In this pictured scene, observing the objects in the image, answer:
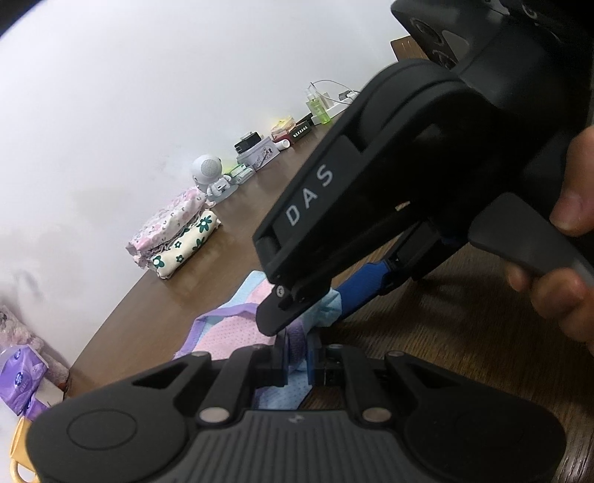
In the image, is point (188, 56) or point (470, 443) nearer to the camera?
point (470, 443)

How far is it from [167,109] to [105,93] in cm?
19.4

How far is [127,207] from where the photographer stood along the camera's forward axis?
59.1 cm

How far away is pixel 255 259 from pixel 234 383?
0.837 feet

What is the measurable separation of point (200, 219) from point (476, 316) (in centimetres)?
46.5

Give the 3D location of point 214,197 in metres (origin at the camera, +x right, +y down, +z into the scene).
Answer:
(-0.222, -0.190, 0.698)

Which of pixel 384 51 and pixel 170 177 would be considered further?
pixel 384 51

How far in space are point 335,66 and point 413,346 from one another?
1249mm

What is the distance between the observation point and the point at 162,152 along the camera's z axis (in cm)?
62.8

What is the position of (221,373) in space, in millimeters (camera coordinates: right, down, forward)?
(-24, 34, 82)

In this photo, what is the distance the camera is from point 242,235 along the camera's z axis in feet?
1.337

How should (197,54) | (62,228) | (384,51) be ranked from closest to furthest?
(62,228) → (197,54) → (384,51)

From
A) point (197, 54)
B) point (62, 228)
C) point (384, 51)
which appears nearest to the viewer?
point (62, 228)

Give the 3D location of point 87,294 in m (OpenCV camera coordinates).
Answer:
(-0.522, 0.063, 0.542)

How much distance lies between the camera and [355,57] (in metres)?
1.041

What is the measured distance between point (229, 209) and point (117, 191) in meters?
0.314

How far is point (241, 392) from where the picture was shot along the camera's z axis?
0.236 ft

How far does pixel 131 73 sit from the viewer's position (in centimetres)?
51.7

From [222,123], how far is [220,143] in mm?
69

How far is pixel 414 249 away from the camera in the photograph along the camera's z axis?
0.141 meters

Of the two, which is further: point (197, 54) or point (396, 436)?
point (197, 54)

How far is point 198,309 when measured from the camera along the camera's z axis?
314 mm

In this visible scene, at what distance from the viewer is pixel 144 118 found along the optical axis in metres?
0.577
